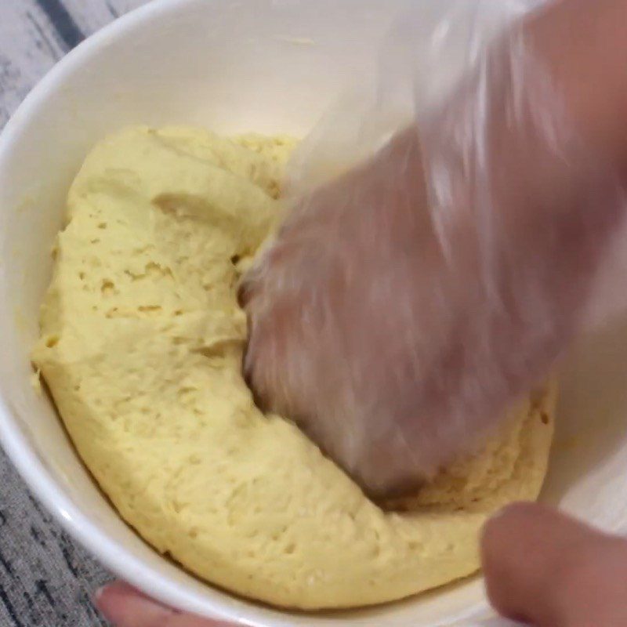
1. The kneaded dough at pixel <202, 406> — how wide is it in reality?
16.5cm
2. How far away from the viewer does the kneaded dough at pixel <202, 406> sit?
38.3cm
